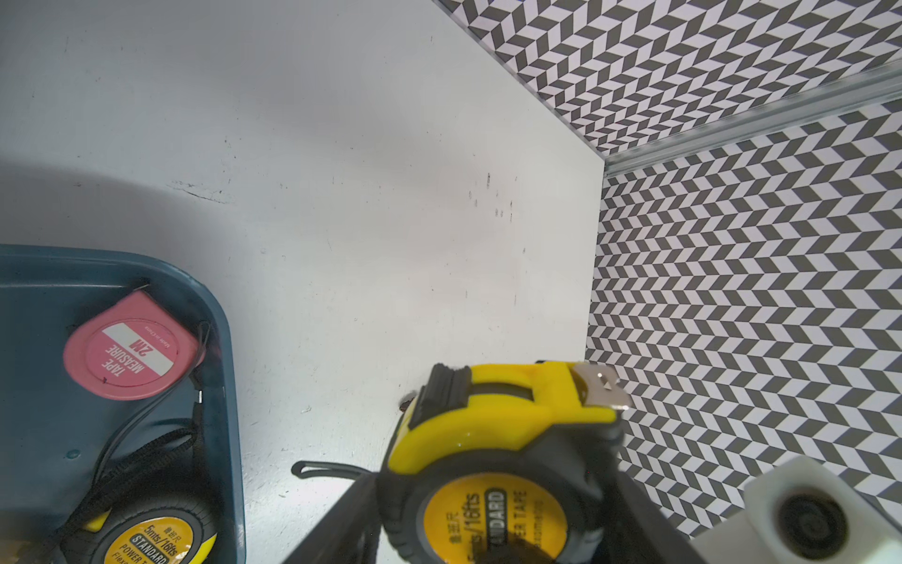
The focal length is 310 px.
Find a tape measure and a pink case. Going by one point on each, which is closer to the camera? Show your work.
Tape measure: pixel (499, 459), depth ≈ 8.3 cm
Pink case: pixel (129, 353), depth ≈ 21.6 cm
Comparison: 8.3 < 21.6
Closer to the camera: tape measure
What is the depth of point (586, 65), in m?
0.49
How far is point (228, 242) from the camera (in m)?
0.27
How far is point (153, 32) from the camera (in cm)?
24.3
